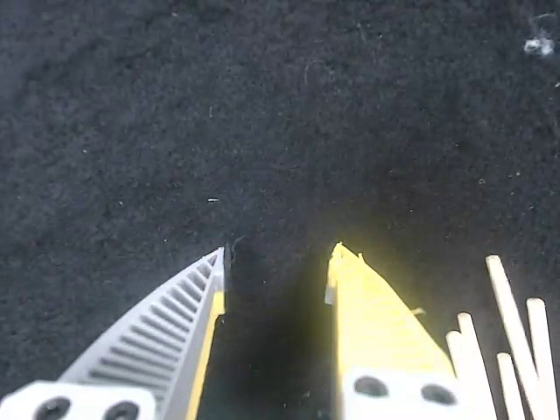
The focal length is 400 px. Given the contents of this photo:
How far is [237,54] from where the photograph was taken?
11.9 cm

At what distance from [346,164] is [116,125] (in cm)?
7.2

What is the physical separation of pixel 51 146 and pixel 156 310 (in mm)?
59

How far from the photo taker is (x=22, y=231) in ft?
0.387

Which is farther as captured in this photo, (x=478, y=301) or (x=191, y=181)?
(x=478, y=301)

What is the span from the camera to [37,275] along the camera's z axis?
12.0 cm

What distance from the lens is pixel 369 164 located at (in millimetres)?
130

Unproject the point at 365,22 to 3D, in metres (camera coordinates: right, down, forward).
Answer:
(0.029, -0.056, 0.122)

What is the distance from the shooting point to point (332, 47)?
0.401 feet

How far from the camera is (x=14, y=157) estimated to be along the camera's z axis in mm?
114

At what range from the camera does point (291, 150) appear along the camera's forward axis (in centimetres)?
12.6

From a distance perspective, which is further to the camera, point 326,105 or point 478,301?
point 478,301

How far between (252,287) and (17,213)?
7.4cm

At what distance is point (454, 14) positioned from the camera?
12.6 centimetres

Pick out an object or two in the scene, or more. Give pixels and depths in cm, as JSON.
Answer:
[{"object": "black cloth", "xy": [175, 131], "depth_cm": 12.0}]

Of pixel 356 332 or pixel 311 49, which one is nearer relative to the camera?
pixel 356 332

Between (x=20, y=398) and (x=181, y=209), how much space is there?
67 millimetres

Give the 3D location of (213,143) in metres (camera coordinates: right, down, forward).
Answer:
(-0.017, -0.019, 0.122)
